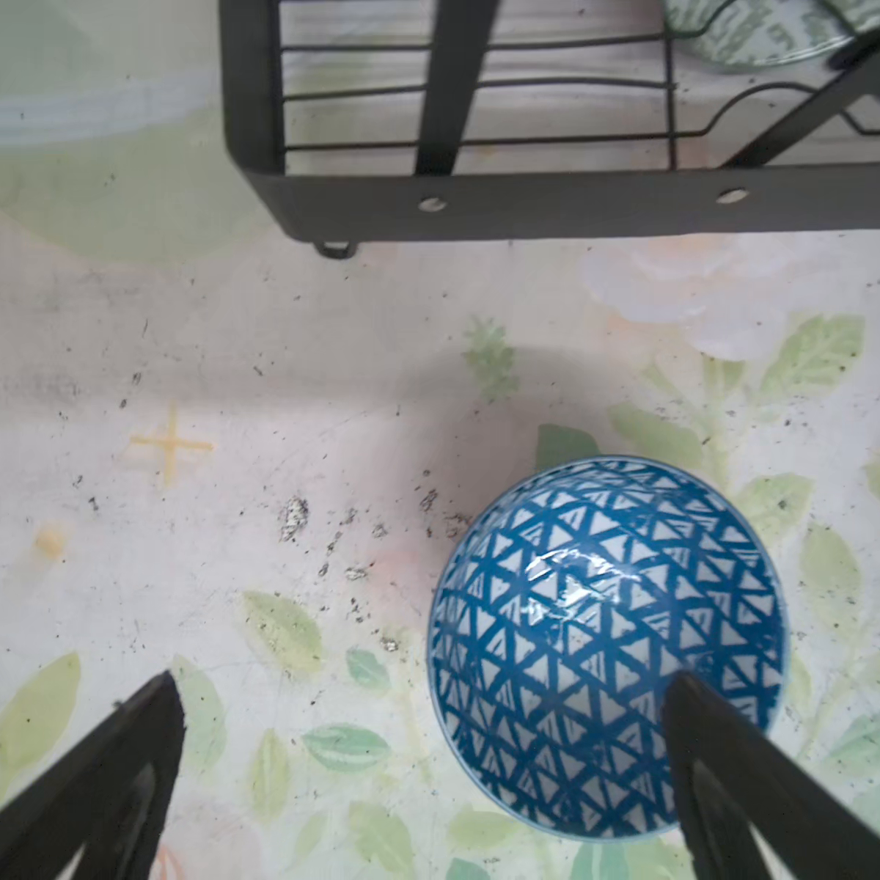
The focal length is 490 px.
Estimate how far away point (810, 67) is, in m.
0.199
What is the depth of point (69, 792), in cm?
6.7
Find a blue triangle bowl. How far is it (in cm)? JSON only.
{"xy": [599, 609], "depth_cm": 18.7}
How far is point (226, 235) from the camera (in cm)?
20.9
